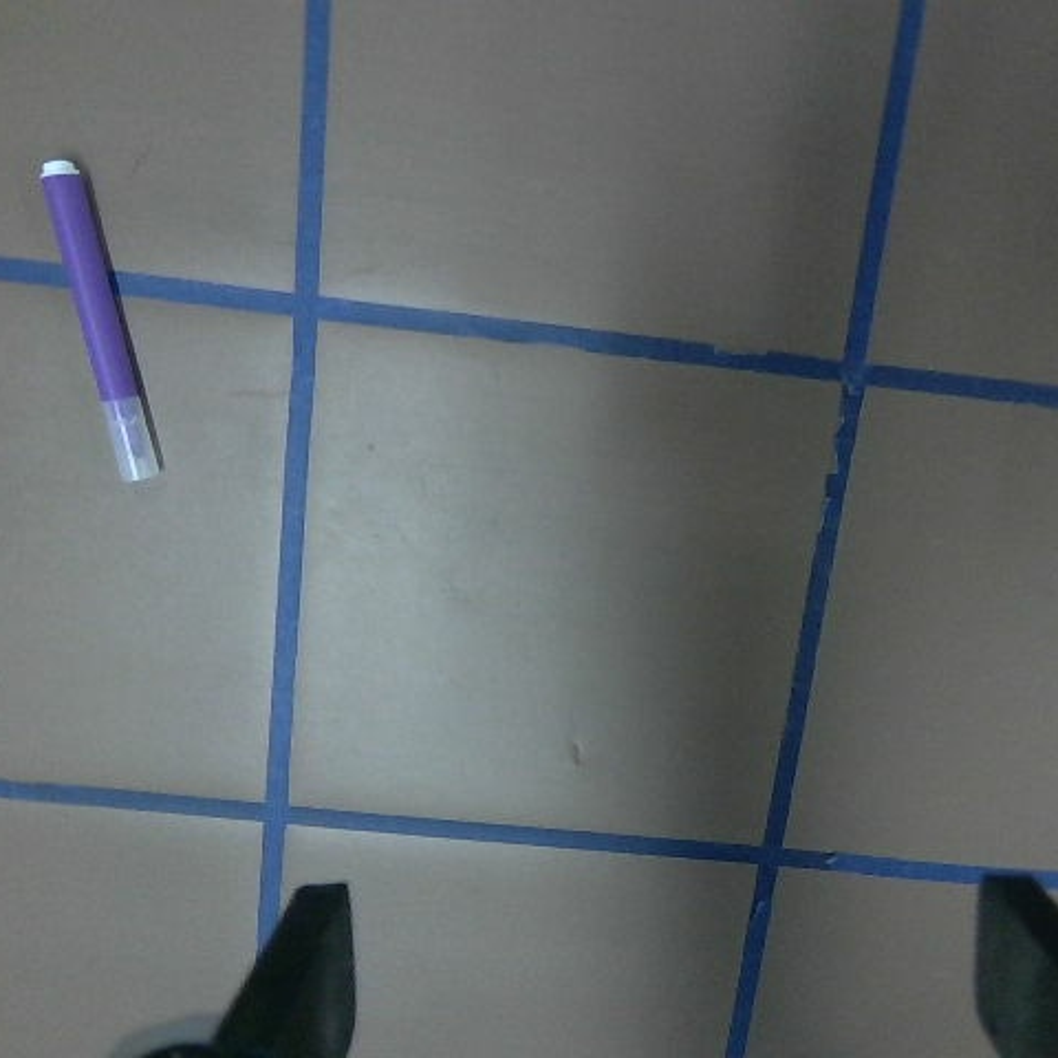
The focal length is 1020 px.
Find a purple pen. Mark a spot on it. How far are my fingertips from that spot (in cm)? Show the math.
Where the fingertips would meet: pixel (658, 899), depth ≈ 16.0 cm
Purple pen: pixel (76, 230), depth ≈ 41.8 cm
Forward = object depth - fingertip depth = 41.8 - 16.0 = 25.8 cm
Right of the fingertips ≈ -21.8 cm
Down from the fingertips ≈ -18.1 cm
Distance = sqrt(forward^2 + right^2 + down^2) = sqrt(25.8^2 + (-21.8)^2 + (-18.1)^2) = 38.3 cm
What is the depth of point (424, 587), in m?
0.469
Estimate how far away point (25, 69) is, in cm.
41.1
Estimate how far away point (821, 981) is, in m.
0.528
